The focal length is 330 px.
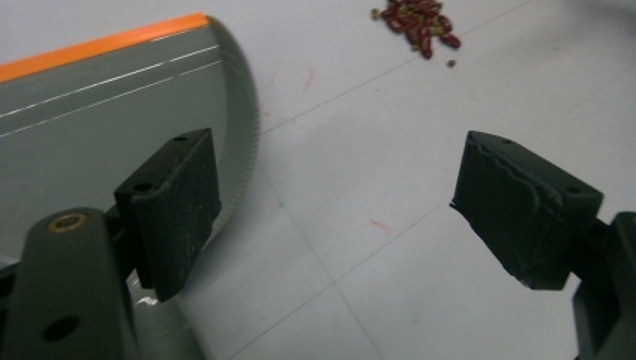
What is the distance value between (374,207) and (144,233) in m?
0.14

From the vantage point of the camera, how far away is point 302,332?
15.9 cm

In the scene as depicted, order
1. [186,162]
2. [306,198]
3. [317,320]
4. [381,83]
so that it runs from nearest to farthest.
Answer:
[186,162]
[317,320]
[306,198]
[381,83]

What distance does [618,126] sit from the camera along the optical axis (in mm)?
242

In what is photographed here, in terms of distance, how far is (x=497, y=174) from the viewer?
0.09 meters

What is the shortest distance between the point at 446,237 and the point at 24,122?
0.781 feet

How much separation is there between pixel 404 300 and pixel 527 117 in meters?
0.16

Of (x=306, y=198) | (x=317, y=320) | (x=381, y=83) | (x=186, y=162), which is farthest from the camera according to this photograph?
(x=381, y=83)

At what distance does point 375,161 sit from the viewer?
198 mm

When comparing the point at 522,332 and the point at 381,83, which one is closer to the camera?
the point at 522,332

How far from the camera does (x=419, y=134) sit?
0.688 ft

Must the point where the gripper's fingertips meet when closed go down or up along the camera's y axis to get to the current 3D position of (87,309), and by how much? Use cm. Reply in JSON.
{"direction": "down", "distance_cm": 2.5}

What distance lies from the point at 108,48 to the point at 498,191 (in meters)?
0.22

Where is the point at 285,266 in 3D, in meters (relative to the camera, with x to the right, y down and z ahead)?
(-0.017, 0.045, 0.169)

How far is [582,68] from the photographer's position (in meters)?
0.26

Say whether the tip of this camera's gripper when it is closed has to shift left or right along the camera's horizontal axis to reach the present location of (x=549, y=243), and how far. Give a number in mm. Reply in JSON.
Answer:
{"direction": "right", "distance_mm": 48}

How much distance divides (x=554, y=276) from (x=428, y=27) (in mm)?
212

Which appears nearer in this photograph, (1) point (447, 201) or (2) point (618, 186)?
(1) point (447, 201)

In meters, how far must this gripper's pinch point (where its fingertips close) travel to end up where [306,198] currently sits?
0.08

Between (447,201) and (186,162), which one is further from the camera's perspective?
(447,201)

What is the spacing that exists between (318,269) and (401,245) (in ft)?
0.16

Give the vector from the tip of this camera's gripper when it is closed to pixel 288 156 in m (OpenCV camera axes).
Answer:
(-0.022, -0.009, 0.082)

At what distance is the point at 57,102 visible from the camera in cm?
17.6

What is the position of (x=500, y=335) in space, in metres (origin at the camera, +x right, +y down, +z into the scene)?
(0.099, 0.084, 0.176)

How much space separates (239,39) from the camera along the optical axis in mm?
210

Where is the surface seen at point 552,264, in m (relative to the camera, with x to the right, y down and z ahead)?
(0.055, 0.020, 0.076)

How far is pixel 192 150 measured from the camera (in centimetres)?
8.8
